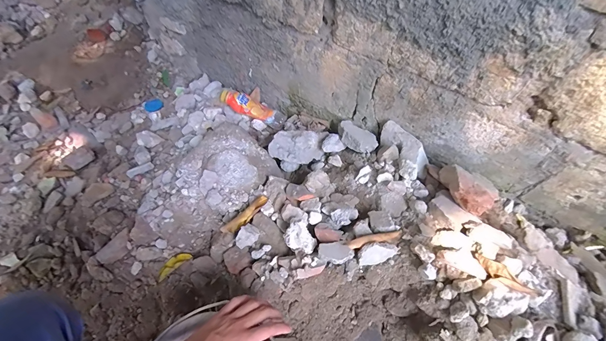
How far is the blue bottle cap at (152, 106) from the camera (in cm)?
90.1
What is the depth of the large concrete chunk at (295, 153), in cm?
72.2
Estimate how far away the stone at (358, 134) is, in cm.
70.2
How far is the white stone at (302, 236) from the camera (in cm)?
53.2
